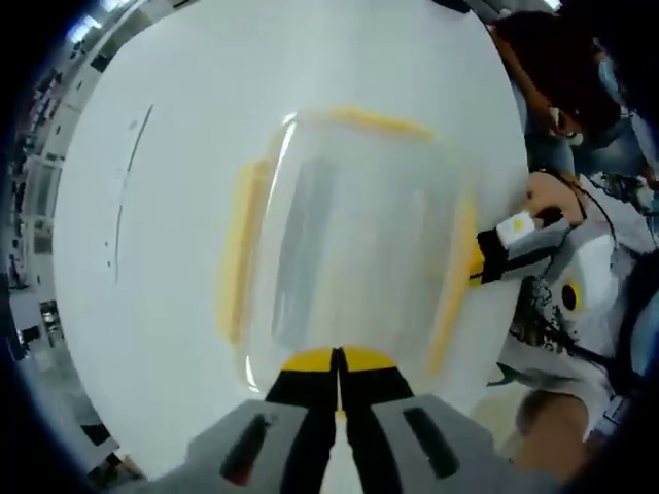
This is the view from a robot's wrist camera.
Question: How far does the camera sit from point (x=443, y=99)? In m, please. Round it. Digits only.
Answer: 0.19

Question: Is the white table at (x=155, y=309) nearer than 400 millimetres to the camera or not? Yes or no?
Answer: yes

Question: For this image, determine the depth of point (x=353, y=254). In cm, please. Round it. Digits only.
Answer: 20

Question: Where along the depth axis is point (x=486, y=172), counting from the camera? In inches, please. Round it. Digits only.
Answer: 8

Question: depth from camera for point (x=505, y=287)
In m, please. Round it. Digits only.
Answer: 0.20

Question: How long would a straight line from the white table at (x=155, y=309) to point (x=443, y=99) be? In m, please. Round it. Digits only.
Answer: 0.46

